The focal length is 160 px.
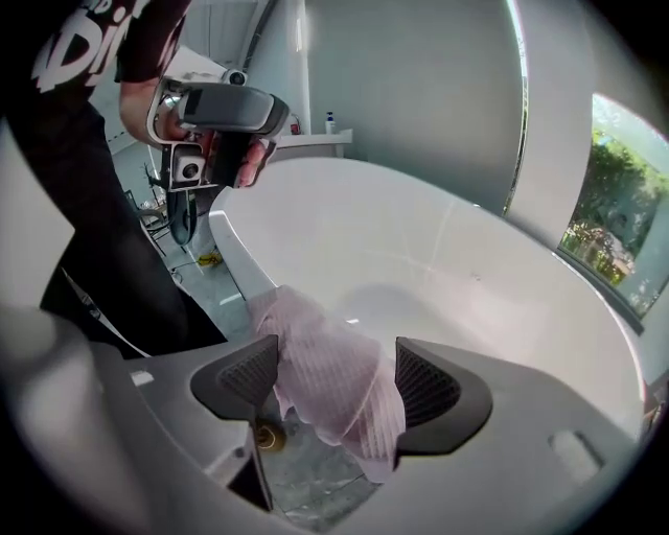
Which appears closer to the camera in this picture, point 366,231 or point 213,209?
point 213,209

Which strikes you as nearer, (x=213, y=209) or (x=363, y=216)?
(x=213, y=209)

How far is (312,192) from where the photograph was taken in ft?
2.108

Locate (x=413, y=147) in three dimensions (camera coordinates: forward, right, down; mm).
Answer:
(646, 386, -575)

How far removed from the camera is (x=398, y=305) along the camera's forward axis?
636 mm

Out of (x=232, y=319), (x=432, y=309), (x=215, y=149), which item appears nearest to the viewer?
(x=215, y=149)

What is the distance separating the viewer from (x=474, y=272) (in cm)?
46.7

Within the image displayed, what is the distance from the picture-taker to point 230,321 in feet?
3.269

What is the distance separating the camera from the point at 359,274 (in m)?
0.719

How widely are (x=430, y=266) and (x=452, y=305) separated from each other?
0.186 m

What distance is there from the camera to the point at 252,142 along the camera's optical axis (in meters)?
0.109

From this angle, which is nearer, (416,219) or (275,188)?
(275,188)

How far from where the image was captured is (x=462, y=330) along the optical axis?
502mm

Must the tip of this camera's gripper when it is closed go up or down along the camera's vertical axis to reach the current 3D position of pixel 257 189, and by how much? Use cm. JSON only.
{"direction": "up", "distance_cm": 29.1}

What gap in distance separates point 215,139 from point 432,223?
0.670 m

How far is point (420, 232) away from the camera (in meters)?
0.608

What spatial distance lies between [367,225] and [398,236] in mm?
152

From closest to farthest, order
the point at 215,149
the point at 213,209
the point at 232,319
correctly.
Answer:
1. the point at 215,149
2. the point at 213,209
3. the point at 232,319

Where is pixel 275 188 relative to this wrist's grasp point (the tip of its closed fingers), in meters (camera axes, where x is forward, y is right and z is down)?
(0.427, -0.219, -0.326)

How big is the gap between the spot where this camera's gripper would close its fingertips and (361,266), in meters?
0.633

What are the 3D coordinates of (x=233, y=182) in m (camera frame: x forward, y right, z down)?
(0.138, -0.108, -0.084)

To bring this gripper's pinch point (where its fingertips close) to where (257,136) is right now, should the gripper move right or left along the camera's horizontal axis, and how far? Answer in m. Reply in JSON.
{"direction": "left", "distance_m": 0.061}

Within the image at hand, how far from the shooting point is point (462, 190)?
1.818ft

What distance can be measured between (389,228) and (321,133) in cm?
108.7

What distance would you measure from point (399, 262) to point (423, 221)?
214mm

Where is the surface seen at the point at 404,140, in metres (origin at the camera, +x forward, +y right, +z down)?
(0.664, 0.350, -0.632)

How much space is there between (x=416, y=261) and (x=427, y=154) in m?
0.524
